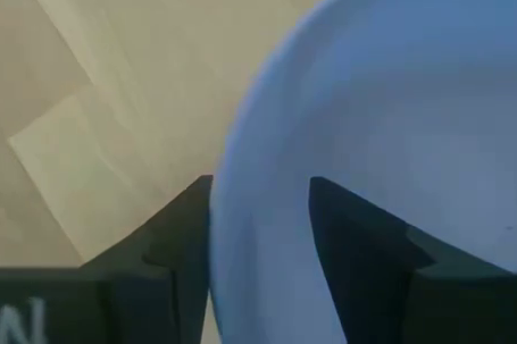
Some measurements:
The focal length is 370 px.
Prompt: Determine the axial distance between the fingertips and the pale lilac round bowl @ (x=427, y=117). In millimetres, please. Leave out the unit.
Response: 47

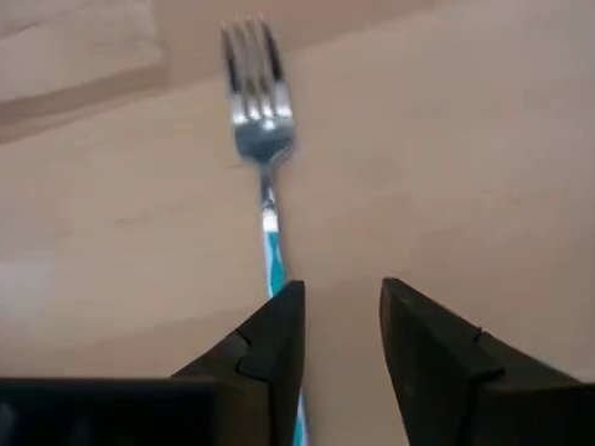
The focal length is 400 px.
Prompt: Determine the axial distance between the fingertips and the fork @ (x=257, y=118). In millimetres, please. Leave out the unit.
Response: 71

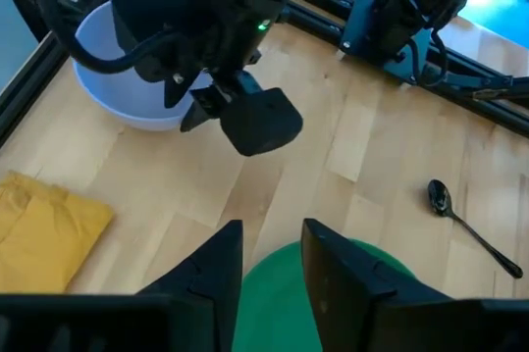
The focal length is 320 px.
Prompt: Determine the axial distance between the fingertips and the yellow folded cloth @ (x=12, y=230). In millimetres, please. Leave out the unit.
Response: 168

